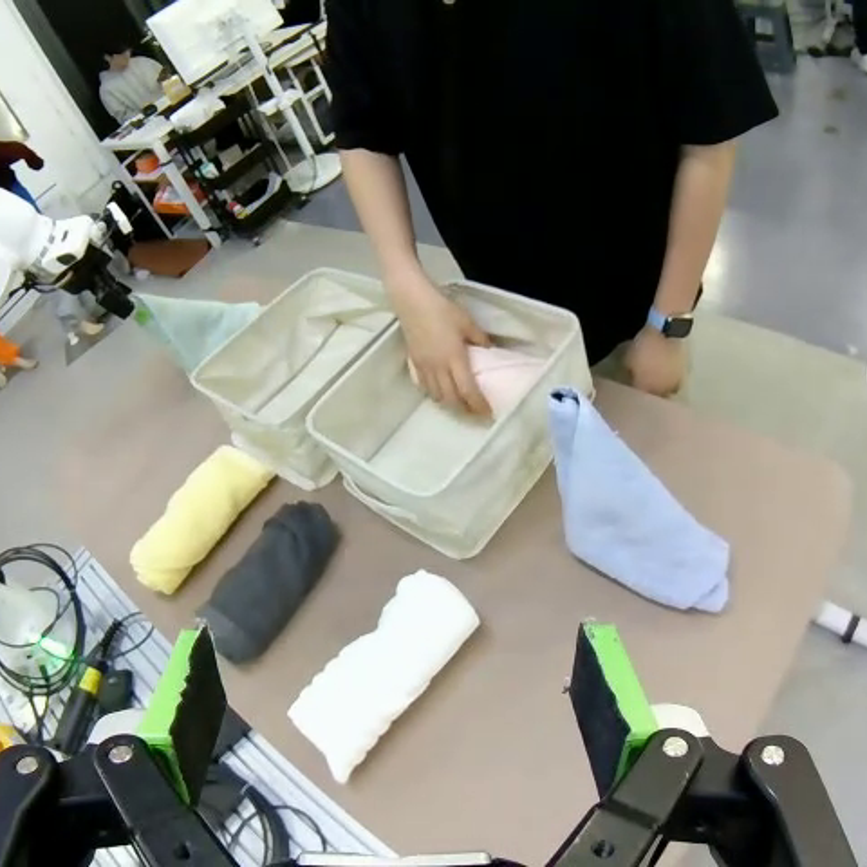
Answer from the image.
If the yellow roll were picked up and set down at the blue towel at (x=625, y=524), which way would it have moved across the image: left or right?
right
Please say whether the yellow roll is too wide for gripper fingers that open to 0.05 metres. Answer yes or no.
yes
